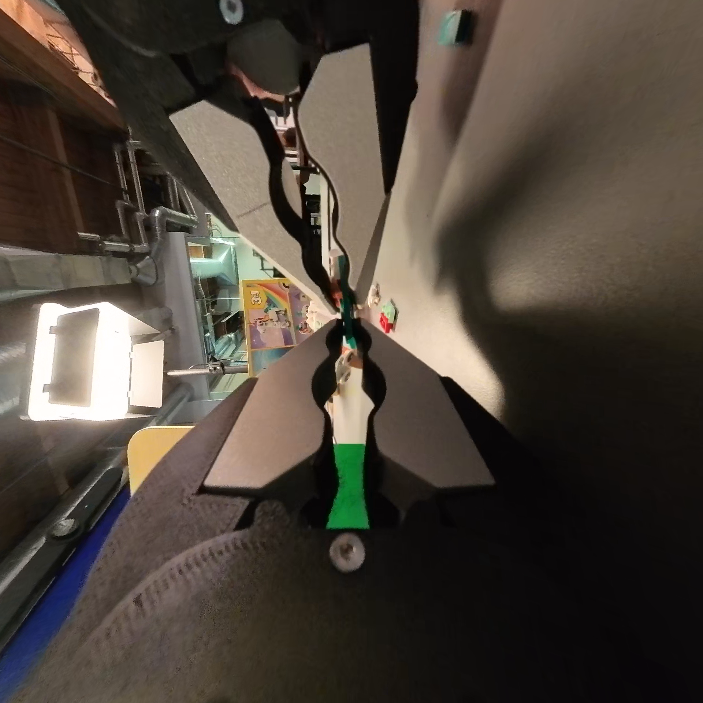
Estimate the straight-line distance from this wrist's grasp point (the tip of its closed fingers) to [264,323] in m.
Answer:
0.334

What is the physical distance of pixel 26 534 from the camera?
2.564m

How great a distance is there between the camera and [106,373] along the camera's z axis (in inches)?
21.30

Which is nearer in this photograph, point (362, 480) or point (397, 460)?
point (397, 460)

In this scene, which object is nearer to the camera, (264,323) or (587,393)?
(587,393)

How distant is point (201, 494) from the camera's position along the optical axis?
6.3 centimetres

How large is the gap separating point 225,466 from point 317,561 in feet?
0.103

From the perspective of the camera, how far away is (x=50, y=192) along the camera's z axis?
3217 millimetres

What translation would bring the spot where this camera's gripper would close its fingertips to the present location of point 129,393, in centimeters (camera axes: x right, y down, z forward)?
(-56.8, 12.2, 60.2)

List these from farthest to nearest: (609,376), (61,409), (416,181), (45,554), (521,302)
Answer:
1. (45,554)
2. (61,409)
3. (416,181)
4. (521,302)
5. (609,376)

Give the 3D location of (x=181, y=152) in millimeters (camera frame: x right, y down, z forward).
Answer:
(-57, -66, 99)

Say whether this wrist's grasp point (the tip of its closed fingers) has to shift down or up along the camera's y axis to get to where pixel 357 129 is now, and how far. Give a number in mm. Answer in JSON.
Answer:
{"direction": "up", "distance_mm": 57}

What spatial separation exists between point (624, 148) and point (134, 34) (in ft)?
0.387

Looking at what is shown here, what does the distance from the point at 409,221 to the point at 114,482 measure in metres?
2.294

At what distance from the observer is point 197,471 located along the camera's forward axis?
6.7 cm

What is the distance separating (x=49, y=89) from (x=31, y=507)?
13.261 ft

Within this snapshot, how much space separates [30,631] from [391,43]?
2000mm

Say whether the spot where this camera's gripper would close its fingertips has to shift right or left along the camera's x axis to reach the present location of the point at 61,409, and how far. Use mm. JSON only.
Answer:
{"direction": "left", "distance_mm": 495}

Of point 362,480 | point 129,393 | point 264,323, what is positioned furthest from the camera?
point 129,393

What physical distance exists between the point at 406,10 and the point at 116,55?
80mm

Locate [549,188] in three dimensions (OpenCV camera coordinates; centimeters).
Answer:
(4.9, -4.1, 7.3)

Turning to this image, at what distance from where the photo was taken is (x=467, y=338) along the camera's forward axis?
0.112 meters

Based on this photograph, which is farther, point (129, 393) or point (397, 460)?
point (129, 393)

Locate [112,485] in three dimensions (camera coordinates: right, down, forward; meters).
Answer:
(-1.394, 0.781, 1.721)

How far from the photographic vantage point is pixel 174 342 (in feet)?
16.348

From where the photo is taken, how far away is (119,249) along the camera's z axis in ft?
11.678

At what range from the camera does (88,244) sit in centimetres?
341.3
